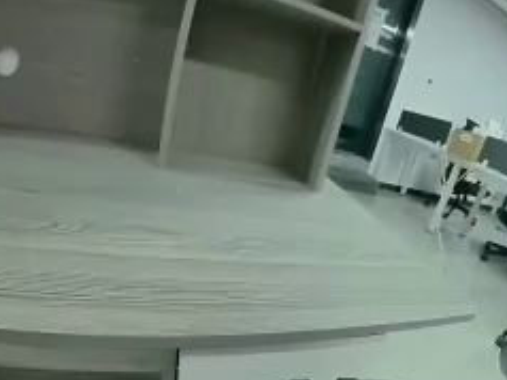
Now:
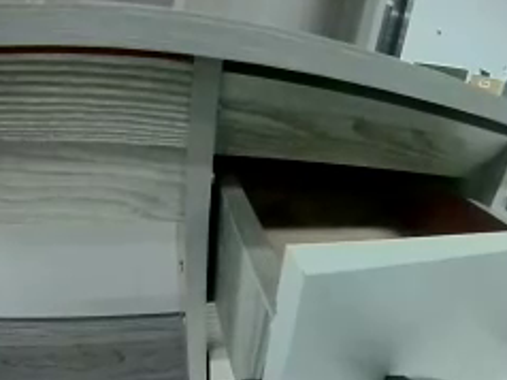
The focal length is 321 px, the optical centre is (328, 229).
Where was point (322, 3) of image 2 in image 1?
[292, 116]
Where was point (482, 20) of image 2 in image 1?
[472, 70]
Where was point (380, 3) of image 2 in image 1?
[335, 130]
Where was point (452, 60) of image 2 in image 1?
[438, 111]
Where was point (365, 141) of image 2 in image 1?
hidden
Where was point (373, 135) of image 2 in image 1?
hidden
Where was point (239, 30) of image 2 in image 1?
[183, 340]
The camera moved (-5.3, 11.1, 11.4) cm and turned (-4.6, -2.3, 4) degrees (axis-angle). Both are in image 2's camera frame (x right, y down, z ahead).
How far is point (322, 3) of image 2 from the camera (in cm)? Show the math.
In image 1: (292, 116)
Lens distortion: too large to triangulate
Depth by eye ≈ 45.8 cm
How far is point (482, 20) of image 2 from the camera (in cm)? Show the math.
In image 1: (472, 70)
Lens distortion: too large to triangulate
Depth by eye ≈ 340.9 cm
